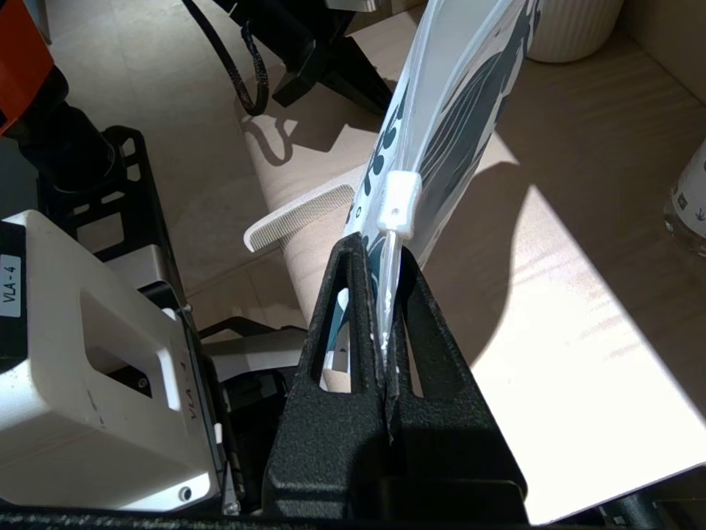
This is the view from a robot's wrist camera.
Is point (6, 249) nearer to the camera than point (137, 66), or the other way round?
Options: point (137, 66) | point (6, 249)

point (6, 249)

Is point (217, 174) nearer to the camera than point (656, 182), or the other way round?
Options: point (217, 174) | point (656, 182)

point (656, 182)

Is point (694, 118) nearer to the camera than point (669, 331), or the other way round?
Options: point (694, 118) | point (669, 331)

point (669, 331)

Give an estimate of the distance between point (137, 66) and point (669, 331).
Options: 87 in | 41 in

87 in

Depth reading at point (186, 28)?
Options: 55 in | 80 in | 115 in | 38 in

80 in

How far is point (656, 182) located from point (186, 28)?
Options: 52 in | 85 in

85 in

